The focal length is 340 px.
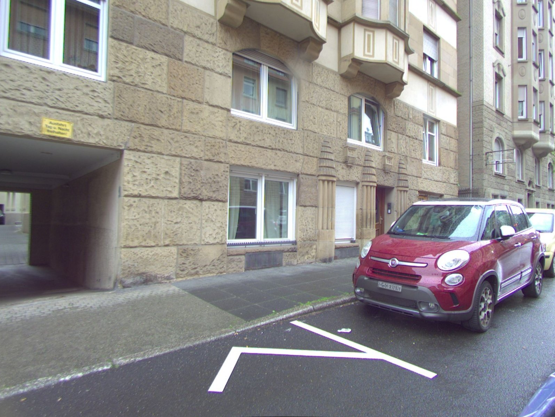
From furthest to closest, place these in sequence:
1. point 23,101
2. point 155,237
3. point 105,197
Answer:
point 105,197 → point 155,237 → point 23,101

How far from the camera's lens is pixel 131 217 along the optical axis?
235 inches

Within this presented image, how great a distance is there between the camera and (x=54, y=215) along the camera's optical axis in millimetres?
12064

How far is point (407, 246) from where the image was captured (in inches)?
177

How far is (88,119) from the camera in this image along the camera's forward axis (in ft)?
18.2

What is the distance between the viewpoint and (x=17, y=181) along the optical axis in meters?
12.2

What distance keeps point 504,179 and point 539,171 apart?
305 inches

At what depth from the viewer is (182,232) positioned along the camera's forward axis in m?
6.55

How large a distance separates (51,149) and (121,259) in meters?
2.37

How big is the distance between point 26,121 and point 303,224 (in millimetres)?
5745

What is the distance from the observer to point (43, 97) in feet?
17.0

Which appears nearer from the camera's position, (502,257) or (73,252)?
(502,257)

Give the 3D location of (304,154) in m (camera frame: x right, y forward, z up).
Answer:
(0.67, 8.59, 1.29)

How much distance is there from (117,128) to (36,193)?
9.35 metres

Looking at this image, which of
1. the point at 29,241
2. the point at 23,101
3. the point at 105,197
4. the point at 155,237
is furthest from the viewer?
the point at 29,241

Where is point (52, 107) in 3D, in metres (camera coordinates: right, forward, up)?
(-3.38, 5.25, 1.47)

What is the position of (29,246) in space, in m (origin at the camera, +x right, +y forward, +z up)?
(-8.99, 12.71, -1.33)

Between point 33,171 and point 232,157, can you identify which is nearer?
point 232,157

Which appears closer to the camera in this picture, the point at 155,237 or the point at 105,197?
the point at 155,237

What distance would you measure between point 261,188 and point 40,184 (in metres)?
9.74

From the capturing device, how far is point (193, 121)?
671 centimetres

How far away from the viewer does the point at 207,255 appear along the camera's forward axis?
22.7 ft

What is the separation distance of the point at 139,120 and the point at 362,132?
6.61m
